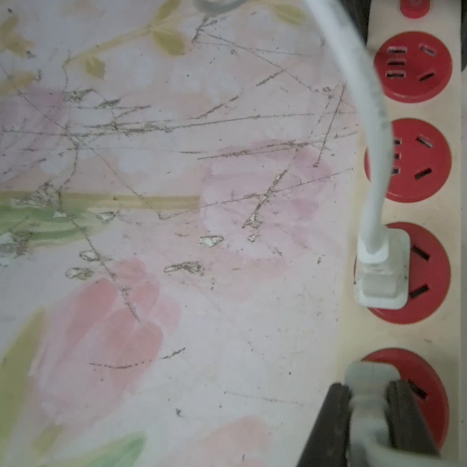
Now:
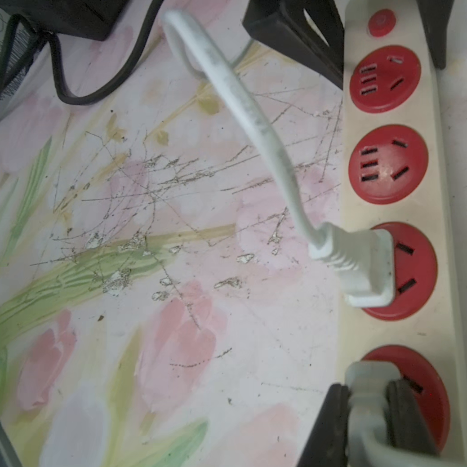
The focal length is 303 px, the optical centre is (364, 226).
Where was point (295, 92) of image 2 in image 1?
[288, 56]
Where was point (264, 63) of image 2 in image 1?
[251, 12]
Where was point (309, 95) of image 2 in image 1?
[306, 64]
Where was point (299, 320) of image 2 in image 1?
[279, 321]
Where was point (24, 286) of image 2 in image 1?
out of view
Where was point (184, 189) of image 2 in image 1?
[125, 140]
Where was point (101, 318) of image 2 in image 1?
out of view
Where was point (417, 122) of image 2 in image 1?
[443, 123]
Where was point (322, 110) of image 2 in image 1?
[321, 86]
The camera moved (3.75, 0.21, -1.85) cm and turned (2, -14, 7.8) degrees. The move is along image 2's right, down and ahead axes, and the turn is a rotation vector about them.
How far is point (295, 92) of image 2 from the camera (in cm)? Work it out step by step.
Match in image 1: (288, 56)
Lens distortion: small, but non-square pixels can throw off triangulation
Depth ≈ 21.7 cm
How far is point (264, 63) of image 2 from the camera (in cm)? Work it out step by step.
Match in image 1: (251, 12)
Lens distortion: small, but non-square pixels can throw off triangulation
Depth ≈ 23.6 cm
